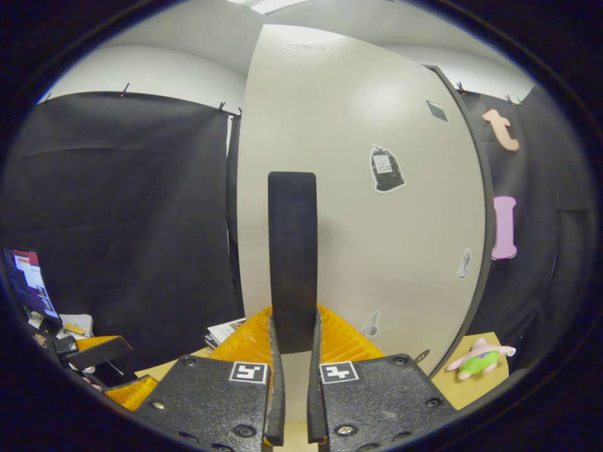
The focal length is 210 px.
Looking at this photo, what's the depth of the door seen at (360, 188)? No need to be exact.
approximately 0.14 metres
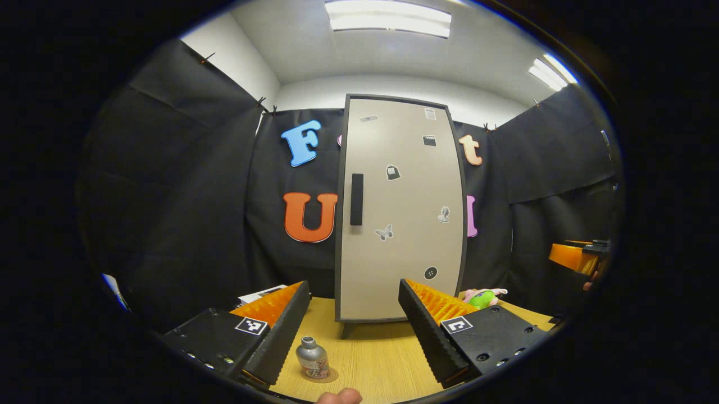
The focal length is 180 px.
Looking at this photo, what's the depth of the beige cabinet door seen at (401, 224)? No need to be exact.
approximately 0.46 metres
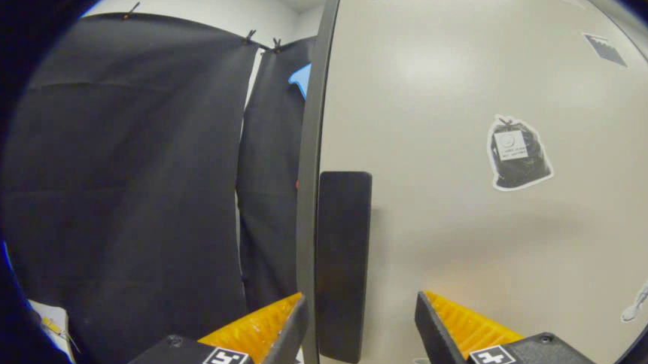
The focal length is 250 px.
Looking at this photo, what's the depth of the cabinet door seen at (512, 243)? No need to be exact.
approximately 0.11 metres
